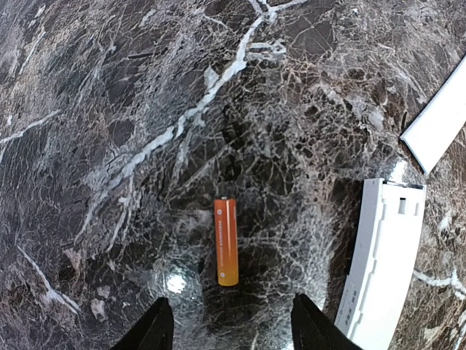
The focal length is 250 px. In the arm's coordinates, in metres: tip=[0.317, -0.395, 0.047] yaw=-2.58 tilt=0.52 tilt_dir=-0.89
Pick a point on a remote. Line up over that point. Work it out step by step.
Remote: at (382, 262)
Where the gripper would land: (236, 284)
Offset right in the image: about 0.068 m
Offset up in the image: about 0.013 m
Image right, in the arm's axes = (cos(yaw), sin(yaw)) = (cos(-2.58), sin(-2.58)) = (-0.846, -0.533)
Image up, in the arm's axes = (-sin(yaw), cos(yaw)) = (0.533, -0.846)
Move = offset right * image right + offset up * image up = 0.068 * (-0.846, -0.533) + 0.013 * (0.533, -0.846) = (-0.051, -0.047) m
New position = tip + move = (0.317, -0.395) + (-0.051, -0.047) = (0.266, -0.442) m
Length of the move = sqrt((-0.051)^2 + (-0.047)^2) = 0.069 m
Lined up to begin with (within 0.02 m)? 0.069 >= 0.02, so no
